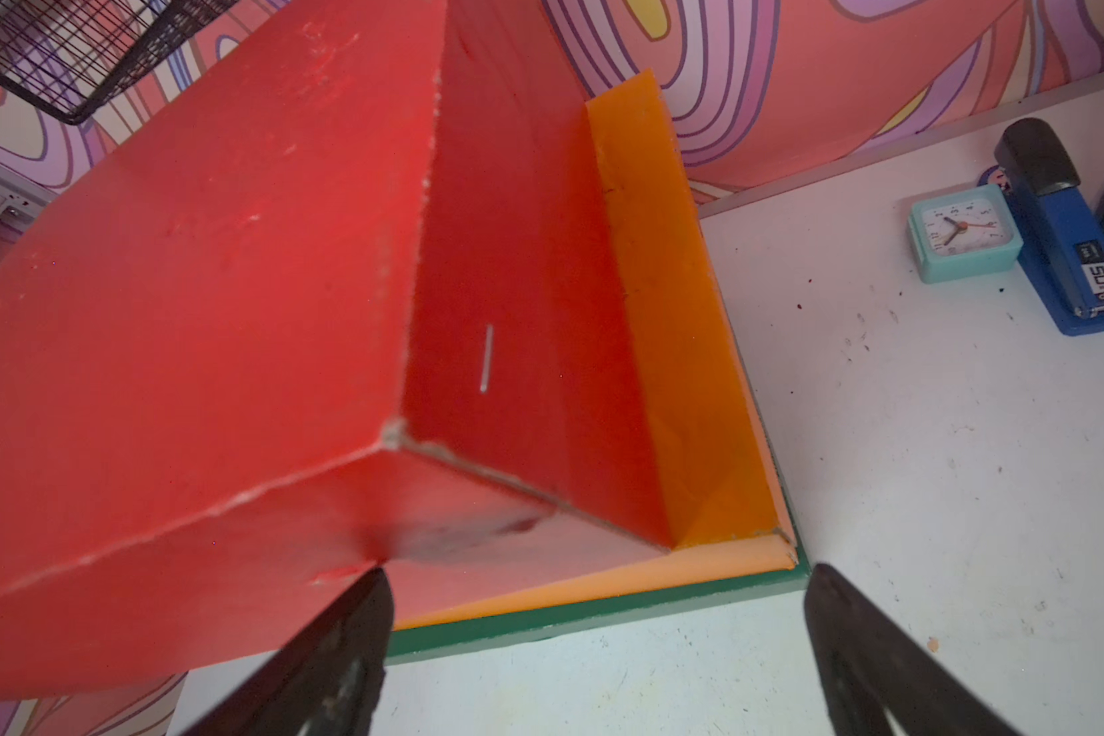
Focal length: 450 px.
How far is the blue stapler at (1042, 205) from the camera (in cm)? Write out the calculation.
Physical size ≈ 15.8 cm
Edges: (1007, 128), (1100, 331)
Size in the image = √((1100 − 1007)² + (331 − 128)²) = 223 px
Distance = focal length × physical size / size in the image = 450 × 15.8 / 223 = 31.9 cm
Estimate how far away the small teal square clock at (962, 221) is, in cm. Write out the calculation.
Physical size ≈ 6.8 cm
Edges: (955, 193), (975, 274)
Size in the image = √((975 − 955)² + (274 − 193)²) = 83 px
Distance = focal length × physical size / size in the image = 450 × 6.8 / 83 = 36.9 cm
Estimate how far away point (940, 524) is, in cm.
30.8
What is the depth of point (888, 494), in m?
0.33
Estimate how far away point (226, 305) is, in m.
0.10
